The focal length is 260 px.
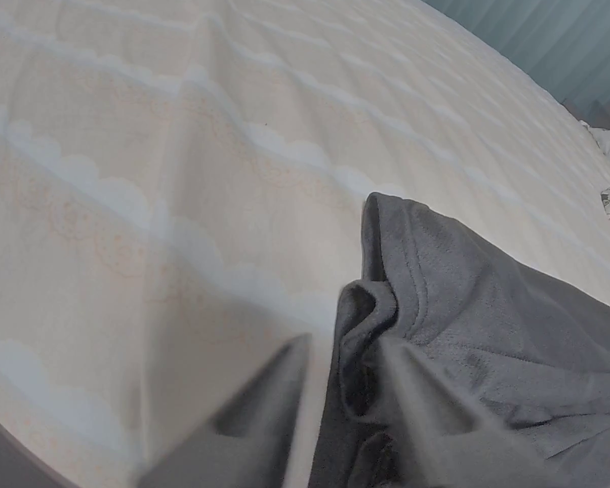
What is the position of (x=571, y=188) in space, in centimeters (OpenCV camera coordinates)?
(42.0, -7.5, 28.0)

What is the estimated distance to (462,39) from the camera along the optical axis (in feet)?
1.66

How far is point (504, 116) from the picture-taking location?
0.967 ft

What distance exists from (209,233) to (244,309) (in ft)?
0.10

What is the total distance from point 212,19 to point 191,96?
10.3 centimetres

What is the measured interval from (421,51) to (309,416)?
1.447 ft

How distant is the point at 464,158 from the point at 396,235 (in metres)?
0.13

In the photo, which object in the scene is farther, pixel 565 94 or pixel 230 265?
pixel 565 94

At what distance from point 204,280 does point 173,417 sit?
0.158 feet

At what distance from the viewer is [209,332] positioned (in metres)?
0.09

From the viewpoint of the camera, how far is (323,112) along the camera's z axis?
16.3 centimetres

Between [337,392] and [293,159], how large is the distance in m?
0.12

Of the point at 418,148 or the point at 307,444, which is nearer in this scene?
the point at 307,444

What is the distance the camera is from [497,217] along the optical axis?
0.17 m

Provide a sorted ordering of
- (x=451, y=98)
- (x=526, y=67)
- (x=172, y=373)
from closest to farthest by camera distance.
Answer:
(x=172, y=373) → (x=451, y=98) → (x=526, y=67)

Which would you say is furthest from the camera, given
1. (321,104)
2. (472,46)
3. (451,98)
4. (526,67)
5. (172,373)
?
(526,67)

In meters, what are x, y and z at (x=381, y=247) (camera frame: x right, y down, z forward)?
(0.039, 0.002, 0.129)

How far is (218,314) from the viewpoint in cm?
9.5

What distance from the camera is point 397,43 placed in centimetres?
28.0

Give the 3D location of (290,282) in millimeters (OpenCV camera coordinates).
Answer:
(-6, 16, 111)

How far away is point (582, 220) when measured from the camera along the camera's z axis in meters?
0.24

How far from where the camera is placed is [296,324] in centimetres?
10.4

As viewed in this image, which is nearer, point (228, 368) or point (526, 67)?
point (228, 368)
